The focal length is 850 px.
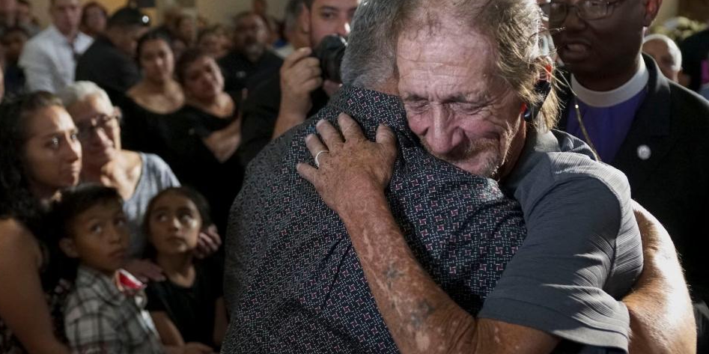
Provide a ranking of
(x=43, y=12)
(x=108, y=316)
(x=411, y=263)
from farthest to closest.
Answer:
(x=43, y=12) → (x=108, y=316) → (x=411, y=263)

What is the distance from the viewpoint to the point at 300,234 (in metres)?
1.06

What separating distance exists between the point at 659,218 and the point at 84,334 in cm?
139

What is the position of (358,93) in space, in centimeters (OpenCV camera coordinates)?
(1, -11, 111)

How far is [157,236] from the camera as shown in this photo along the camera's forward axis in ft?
8.66

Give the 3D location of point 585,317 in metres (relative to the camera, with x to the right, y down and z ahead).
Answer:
(0.24, 0.15, 0.90)

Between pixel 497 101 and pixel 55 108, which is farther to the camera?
pixel 55 108

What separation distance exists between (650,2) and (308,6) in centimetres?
100

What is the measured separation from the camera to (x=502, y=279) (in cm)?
92

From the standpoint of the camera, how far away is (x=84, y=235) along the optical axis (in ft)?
7.39

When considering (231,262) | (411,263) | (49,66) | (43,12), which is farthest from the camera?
(43,12)

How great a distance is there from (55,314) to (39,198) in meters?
0.32

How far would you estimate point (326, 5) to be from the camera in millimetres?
2489

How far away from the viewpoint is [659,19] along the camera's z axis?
9.89 metres

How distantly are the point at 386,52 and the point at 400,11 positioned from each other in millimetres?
67

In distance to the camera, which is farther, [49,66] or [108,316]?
[49,66]

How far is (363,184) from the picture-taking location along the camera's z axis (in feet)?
3.28

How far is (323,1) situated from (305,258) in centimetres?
157

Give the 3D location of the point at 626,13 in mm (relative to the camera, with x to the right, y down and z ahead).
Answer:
(612, -370, 1941)

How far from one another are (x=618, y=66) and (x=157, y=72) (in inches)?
105

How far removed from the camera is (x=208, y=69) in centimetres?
397

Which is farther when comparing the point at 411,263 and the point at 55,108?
the point at 55,108

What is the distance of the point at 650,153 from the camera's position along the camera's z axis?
1.78 meters
